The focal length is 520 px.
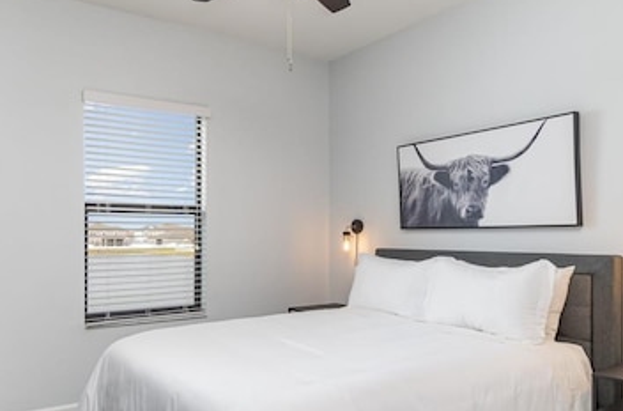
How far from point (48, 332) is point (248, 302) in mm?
1492

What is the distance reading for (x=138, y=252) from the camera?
11.6 feet

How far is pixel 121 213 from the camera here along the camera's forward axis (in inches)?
137

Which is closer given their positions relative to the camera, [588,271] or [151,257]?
[588,271]

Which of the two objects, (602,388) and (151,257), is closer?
(602,388)

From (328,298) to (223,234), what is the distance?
4.02 ft

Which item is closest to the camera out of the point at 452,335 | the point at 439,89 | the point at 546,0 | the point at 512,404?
the point at 512,404

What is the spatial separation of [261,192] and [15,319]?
2004 millimetres

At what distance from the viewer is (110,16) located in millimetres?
3478

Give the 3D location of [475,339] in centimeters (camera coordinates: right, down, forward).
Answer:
(78, 65, 254)

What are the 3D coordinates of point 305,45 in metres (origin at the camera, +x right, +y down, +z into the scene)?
(-0.07, -1.29, 4.27)

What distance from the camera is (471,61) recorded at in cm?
354

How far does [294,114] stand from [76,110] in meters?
1.80

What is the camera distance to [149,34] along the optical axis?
364cm

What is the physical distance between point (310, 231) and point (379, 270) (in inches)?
45.9

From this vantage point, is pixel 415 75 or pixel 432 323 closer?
pixel 432 323

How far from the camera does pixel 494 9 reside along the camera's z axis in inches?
135

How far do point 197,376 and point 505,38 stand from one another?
9.02ft

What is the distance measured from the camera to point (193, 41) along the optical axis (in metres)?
3.85

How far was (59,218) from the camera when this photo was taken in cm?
321

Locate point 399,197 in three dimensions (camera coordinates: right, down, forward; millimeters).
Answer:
(649, -51, 3996)

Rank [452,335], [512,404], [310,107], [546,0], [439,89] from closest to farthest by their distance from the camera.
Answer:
[512,404] < [452,335] < [546,0] < [439,89] < [310,107]

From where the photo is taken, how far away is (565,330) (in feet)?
9.22
